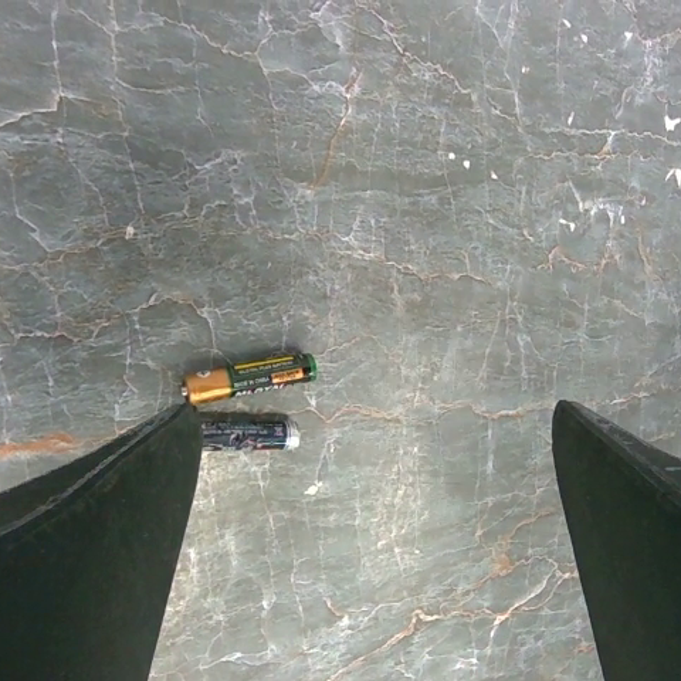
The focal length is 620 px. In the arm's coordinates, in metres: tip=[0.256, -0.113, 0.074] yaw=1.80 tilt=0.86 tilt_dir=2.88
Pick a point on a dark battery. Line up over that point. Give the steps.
Dark battery: at (229, 382)
Where the gripper would land: (290, 377)
Error right in the picture ≈ -0.019 m
Error up in the picture ≈ 0.000 m
Picture right, in the arm's axes = (cos(yaw), sin(yaw)) = (cos(1.80), sin(1.80)) = (-0.227, 0.974)
Picture up, in the arm's axes = (-sin(yaw), cos(yaw)) = (-0.974, -0.227)
Move = error right × picture right + error up × picture up = -0.019 × (-0.227, 0.974) + 0.000 × (-0.974, -0.227) = (0.004, -0.019) m
Target = tip + move = (0.256, -0.113) + (0.004, -0.019) = (0.260, -0.132) m
Length of the move = √(0.004² + (-0.019)²) = 0.019 m
Lined up to begin with (within 0.02 m)? 0.019 < 0.02, so yes
